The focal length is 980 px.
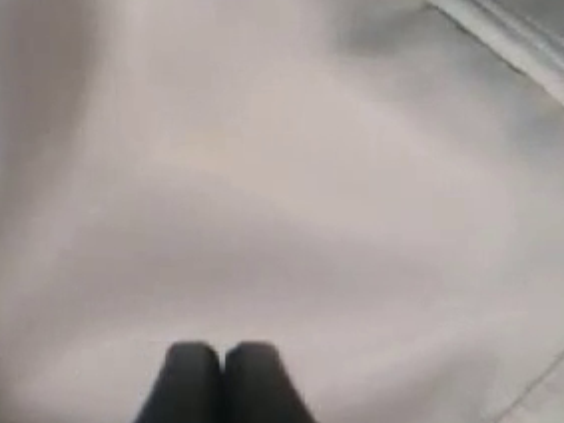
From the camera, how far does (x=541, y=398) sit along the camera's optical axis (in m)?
0.24

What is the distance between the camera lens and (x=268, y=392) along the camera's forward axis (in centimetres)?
10.2

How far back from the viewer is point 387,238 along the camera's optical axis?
0.707ft

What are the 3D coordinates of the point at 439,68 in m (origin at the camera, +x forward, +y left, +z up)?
(0.199, -0.032, 0.029)

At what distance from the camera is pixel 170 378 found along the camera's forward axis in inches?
4.12

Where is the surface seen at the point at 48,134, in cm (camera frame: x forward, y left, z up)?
(19.7, 4.8, 1.6)

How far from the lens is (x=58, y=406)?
0.22 metres

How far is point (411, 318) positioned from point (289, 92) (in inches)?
2.39

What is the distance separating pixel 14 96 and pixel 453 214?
94 mm

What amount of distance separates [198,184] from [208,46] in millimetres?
31

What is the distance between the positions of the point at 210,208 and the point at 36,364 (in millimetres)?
51

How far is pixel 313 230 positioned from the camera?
0.706 ft

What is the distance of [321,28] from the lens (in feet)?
0.64

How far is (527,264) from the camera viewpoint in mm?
220

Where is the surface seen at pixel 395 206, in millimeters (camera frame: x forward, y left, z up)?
(212, -24, 1)

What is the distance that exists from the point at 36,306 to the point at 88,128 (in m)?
0.04

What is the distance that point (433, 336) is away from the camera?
0.23 meters

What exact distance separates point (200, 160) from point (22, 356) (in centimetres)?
5.7
